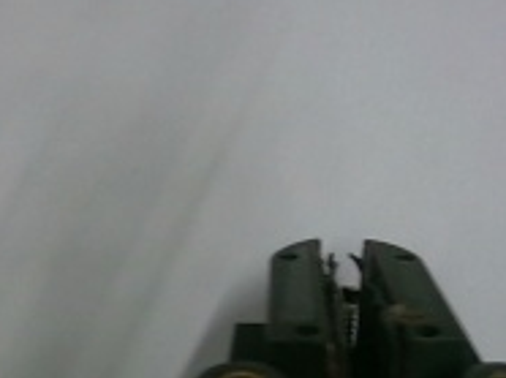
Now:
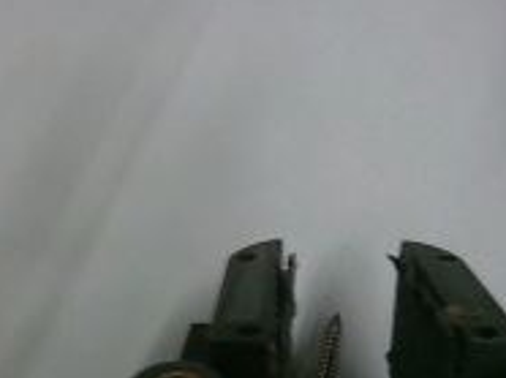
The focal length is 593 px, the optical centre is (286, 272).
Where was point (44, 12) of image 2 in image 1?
[99, 51]
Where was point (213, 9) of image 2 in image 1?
[278, 50]
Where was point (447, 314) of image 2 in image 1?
on the gripper
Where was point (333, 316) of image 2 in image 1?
out of view
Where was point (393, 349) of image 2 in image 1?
out of view
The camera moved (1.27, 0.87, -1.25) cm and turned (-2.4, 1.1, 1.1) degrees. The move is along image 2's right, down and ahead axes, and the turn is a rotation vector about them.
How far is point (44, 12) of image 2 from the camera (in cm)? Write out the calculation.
In image 1: (99, 51)
Lens distortion: small
Corrected for the turn = (99, 51) rotated by (2.4, -1.1, -1.1) degrees = (79, 25)
Parallax in x = 79 − 44 = 35 px
Pixels from centre = 79 − 286 = -207 px
Depth = (focal length × move right − pixels from centre × move ahead) ÷ parallax = (593 × 1.27 − (-207) × (-1.25)) ÷ 35 = (753.11 − 258.75) ÷ 35 = 494.36 ÷ 35 = 14.1 cm
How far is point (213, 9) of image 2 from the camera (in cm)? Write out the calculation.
In image 1: (278, 50)
Lens distortion: small
Corrected for the turn = (278, 50) rotated by (2.4, -1.1, -1.1) degrees = (262, 21)
Parallax in x = 262 − 213 = 49 px
Pixels from centre = 262 − 286 = -24 px
Depth = (focal length × move right − pixels from centre × move ahead) ÷ parallax = (593 × 1.27 − (-24) × (-1.25)) ÷ 49 = (753.11 − 30) ÷ 49 = 723.11 ÷ 49 = 14.8 cm
